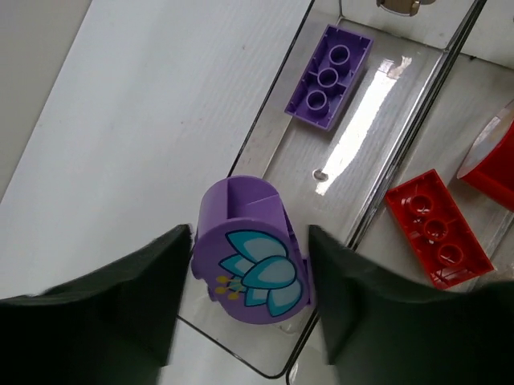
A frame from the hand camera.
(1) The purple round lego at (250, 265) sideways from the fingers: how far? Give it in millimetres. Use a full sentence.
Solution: For the fingers to line up with the purple round lego at (250, 265), the hand should shift 3 millimetres right.
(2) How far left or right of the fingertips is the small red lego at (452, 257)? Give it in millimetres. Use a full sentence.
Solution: Centering the tool tip on the small red lego at (452, 257) calls for a sideways translation of 116 millimetres right.
